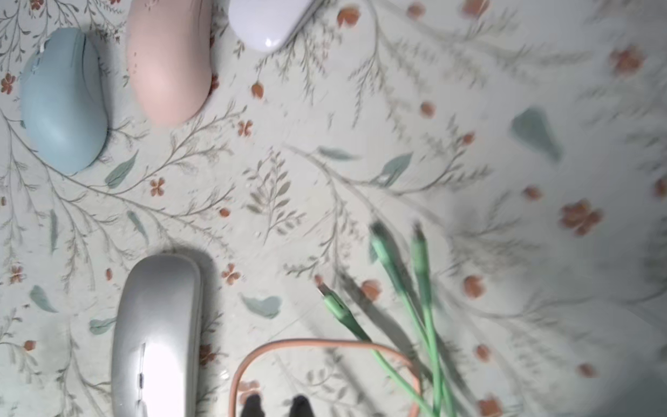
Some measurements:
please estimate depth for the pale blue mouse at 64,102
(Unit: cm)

about 23.6 centimeters

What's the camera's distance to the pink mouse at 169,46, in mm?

about 225 millimeters

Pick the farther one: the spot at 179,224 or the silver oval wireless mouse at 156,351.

the spot at 179,224

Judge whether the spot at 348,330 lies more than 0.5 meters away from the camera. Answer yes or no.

no

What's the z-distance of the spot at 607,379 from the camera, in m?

about 0.189 meters

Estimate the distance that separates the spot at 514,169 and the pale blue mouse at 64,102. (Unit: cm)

about 29.3 centimeters

